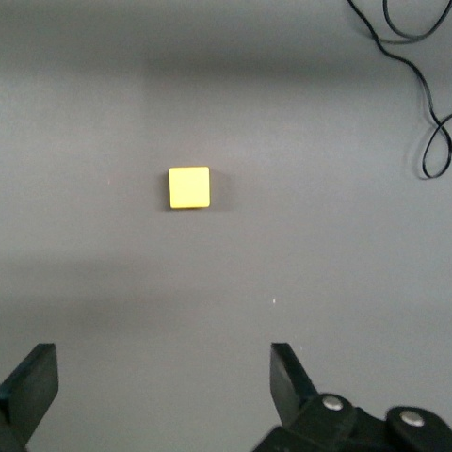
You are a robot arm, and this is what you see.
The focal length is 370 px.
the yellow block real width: 50 millimetres.
